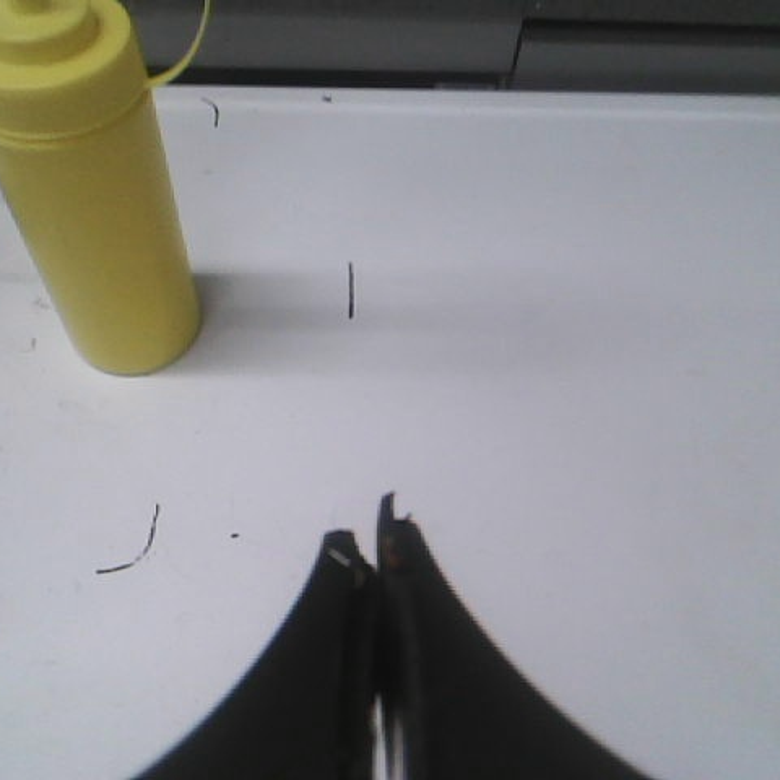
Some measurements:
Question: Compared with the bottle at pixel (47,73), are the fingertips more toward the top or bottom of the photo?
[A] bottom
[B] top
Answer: [A]

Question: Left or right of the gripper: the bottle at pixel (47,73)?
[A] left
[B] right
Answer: [A]

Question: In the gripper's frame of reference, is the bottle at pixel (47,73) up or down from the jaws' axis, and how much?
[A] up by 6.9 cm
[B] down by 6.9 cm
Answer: [A]

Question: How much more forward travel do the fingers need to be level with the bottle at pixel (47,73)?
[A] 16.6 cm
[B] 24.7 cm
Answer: [A]

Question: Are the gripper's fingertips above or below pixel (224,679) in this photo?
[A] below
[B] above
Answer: [B]

